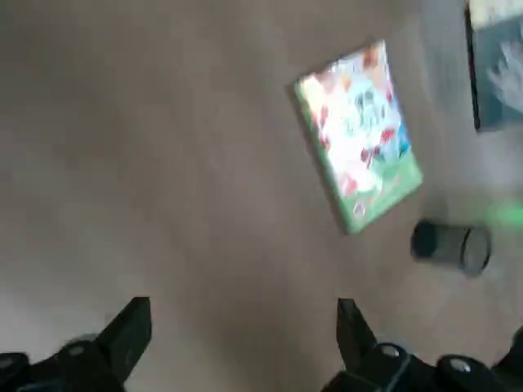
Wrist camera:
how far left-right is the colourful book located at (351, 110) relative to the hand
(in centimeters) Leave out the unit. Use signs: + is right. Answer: 13.4
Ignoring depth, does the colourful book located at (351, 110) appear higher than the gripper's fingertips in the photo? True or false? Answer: true
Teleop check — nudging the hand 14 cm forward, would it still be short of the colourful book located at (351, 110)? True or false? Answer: true
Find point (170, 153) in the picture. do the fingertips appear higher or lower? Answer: lower
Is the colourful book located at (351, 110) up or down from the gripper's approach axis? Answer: up
